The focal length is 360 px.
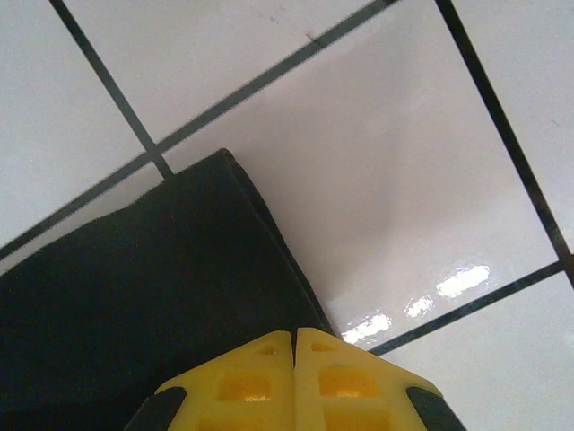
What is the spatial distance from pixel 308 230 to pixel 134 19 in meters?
0.086

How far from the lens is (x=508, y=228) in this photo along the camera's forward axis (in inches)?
4.42

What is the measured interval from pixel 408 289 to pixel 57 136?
0.129 metres

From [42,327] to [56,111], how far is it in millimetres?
77

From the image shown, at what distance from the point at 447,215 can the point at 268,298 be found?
2.52 inches

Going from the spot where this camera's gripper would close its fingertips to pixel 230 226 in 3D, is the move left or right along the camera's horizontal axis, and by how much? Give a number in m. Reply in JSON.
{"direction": "left", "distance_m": 0.020}

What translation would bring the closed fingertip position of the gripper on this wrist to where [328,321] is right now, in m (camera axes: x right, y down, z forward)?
(0.013, 0.001, 0.030)

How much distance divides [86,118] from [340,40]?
0.085m

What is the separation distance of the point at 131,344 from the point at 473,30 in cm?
15.0

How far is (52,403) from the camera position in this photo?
0.133 m

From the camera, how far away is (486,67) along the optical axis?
10.4cm

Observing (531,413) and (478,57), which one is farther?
(531,413)

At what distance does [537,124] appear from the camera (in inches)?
4.14

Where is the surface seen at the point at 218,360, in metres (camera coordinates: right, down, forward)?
(-0.014, 0.029, 0.074)

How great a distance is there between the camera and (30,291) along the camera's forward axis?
0.125 metres

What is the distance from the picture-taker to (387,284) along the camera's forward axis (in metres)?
0.120

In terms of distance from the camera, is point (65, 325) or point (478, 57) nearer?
point (478, 57)

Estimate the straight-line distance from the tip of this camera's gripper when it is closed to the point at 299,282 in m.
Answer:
0.028

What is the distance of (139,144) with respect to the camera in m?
0.116

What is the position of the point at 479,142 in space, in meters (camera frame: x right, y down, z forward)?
(0.059, -0.024, 0.108)

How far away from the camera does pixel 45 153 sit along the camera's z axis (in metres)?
0.119

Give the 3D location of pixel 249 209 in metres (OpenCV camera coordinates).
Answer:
(-0.012, -0.003, 0.114)

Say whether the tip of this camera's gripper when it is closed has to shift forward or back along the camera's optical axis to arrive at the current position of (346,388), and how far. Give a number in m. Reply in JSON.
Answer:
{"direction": "back", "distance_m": 0.022}

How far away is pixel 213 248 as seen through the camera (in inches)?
4.63
